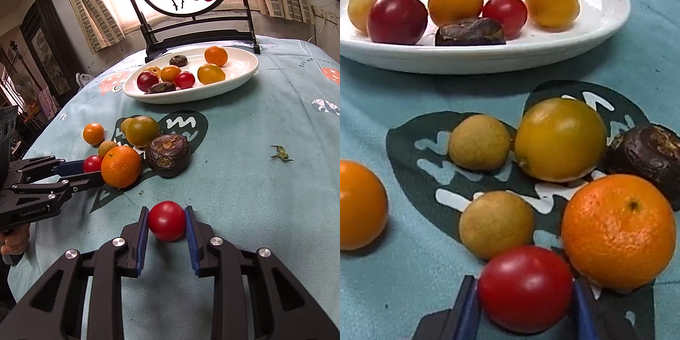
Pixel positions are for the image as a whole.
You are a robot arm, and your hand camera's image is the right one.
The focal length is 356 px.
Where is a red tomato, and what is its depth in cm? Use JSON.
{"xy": [524, 286], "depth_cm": 10.7}
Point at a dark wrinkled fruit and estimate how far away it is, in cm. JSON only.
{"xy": [657, 162], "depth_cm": 15.0}
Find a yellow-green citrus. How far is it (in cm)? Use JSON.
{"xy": [560, 139], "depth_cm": 14.5}
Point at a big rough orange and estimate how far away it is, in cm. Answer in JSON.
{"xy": [618, 231], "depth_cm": 11.6}
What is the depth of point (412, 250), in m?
0.135
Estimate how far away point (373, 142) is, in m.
0.161
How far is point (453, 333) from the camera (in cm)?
8.9
